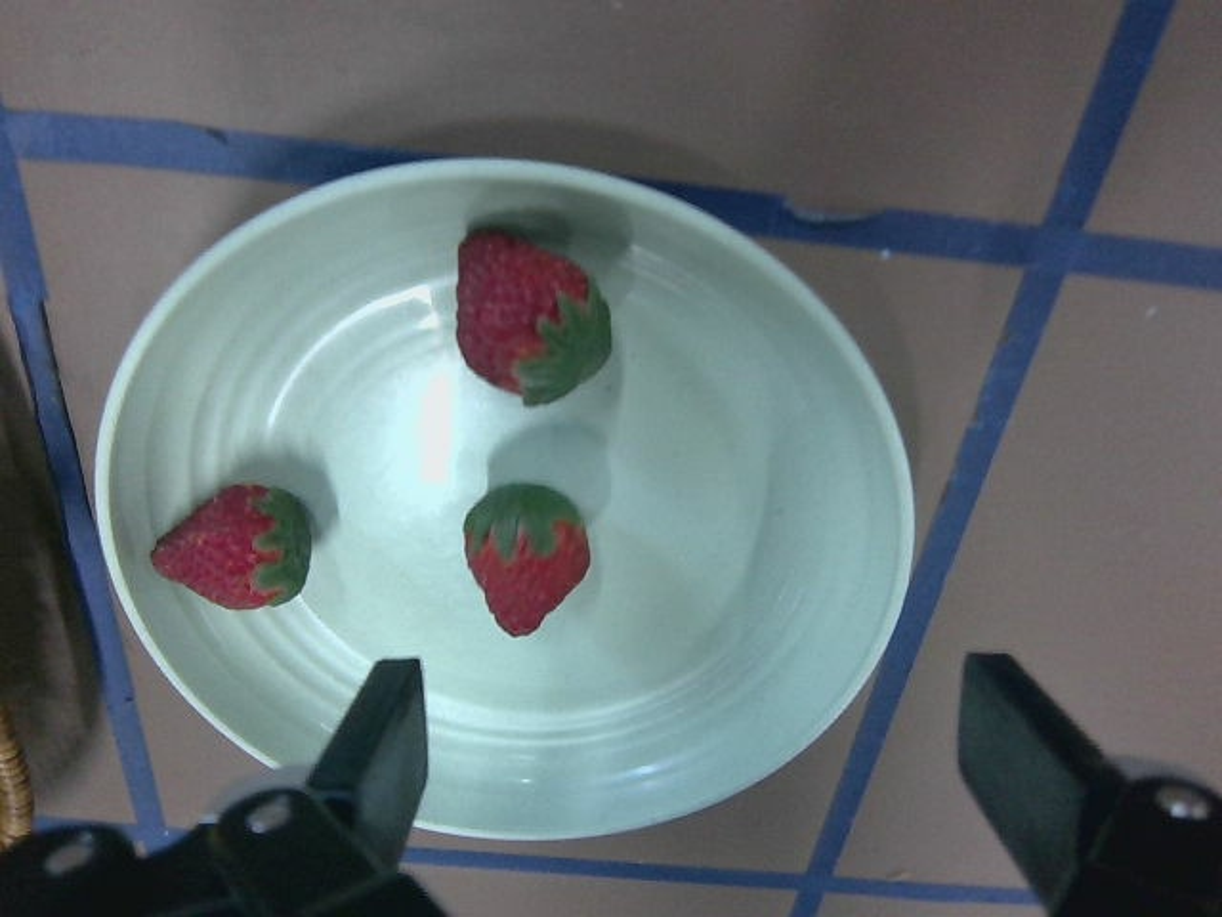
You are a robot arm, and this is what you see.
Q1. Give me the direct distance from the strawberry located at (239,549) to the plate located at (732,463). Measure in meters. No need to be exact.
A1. roughly 0.12 meters

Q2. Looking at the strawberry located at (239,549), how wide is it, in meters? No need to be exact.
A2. I'd put it at 0.03 meters.

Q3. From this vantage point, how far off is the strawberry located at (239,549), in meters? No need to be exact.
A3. The camera is 0.21 meters from the strawberry located at (239,549).

